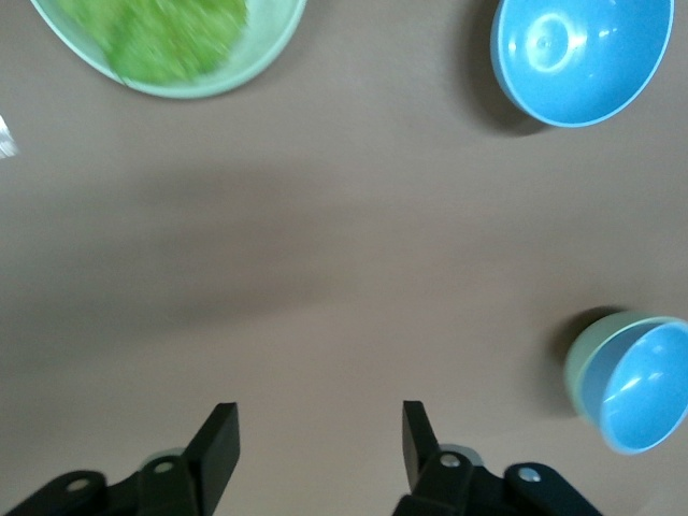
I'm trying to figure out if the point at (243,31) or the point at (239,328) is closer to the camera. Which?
point at (243,31)
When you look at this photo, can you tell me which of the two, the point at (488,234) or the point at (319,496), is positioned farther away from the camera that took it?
point at (319,496)
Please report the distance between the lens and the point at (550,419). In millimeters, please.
488
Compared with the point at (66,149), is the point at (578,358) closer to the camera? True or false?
false
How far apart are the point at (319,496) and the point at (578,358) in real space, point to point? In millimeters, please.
326
